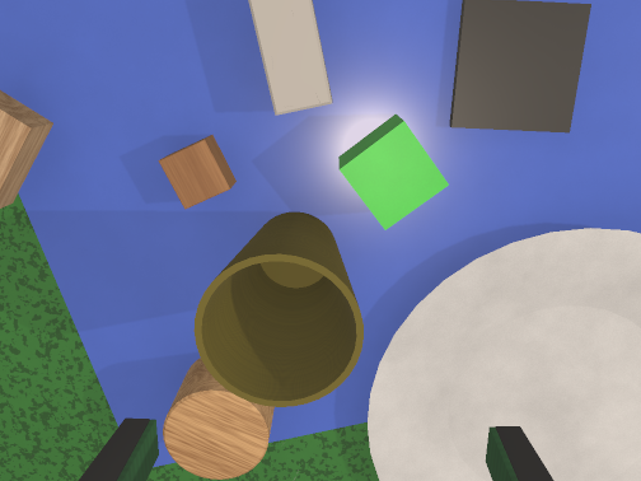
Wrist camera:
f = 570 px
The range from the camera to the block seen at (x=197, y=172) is 29.7 cm.
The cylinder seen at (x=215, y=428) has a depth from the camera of 31.3 cm.
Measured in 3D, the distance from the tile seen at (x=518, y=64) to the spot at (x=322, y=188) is 12.2 cm.
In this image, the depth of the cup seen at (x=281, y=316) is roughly 30.4 cm.
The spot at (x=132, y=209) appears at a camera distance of 32.6 cm.
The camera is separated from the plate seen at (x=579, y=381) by 34.9 cm.
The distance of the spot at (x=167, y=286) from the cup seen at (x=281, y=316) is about 8.0 cm.
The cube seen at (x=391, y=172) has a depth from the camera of 27.7 cm.
